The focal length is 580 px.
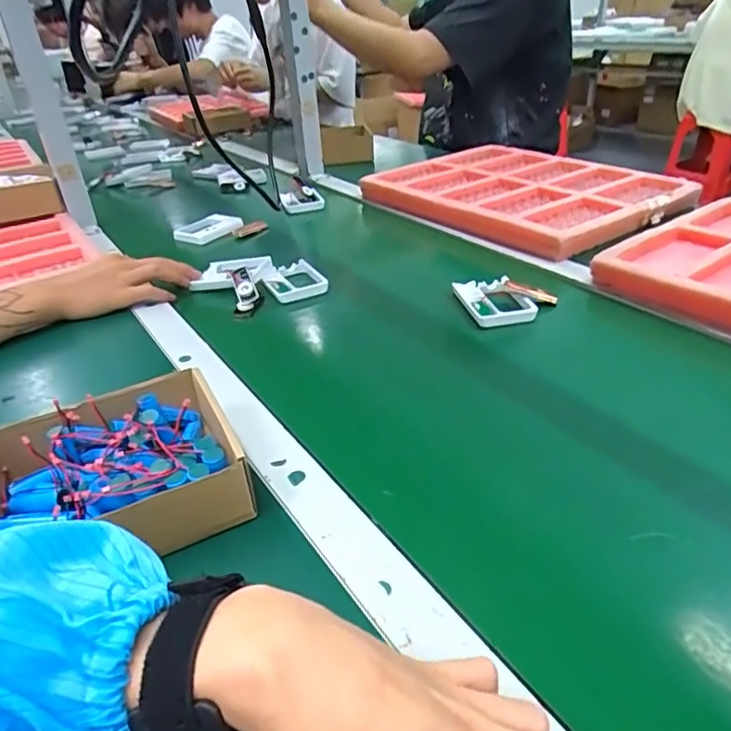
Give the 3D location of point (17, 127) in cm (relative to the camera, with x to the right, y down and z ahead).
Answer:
(-136.9, -93.5, 227.1)

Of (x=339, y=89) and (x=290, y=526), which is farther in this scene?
(x=339, y=89)

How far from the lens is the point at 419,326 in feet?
2.365

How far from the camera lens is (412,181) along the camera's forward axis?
1.023 m

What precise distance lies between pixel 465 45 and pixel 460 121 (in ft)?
0.714

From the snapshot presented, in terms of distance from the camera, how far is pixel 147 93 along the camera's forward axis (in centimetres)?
236.4

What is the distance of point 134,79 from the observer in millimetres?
2284

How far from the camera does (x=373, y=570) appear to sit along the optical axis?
1.170 feet

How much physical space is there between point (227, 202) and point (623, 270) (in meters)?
0.787

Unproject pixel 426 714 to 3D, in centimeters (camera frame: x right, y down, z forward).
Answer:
(2.1, 12.1, 20.0)

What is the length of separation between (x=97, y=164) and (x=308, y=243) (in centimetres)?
89.6

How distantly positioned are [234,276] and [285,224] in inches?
12.79

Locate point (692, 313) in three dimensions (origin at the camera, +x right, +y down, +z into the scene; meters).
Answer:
(0.330, -0.053, 0.583)

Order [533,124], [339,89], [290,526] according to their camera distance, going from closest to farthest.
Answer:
[290,526] → [533,124] → [339,89]

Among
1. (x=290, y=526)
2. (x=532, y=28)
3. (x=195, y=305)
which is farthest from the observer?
(x=532, y=28)

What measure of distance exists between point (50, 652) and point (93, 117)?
2.491 m

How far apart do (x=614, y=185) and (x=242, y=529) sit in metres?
0.823

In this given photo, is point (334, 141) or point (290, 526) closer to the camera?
point (290, 526)

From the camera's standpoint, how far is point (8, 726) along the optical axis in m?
0.196

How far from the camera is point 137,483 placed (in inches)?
14.13

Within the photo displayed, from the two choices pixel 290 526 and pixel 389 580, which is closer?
pixel 389 580

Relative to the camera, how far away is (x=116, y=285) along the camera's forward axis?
0.686 meters

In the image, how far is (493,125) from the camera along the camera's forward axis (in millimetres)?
1314
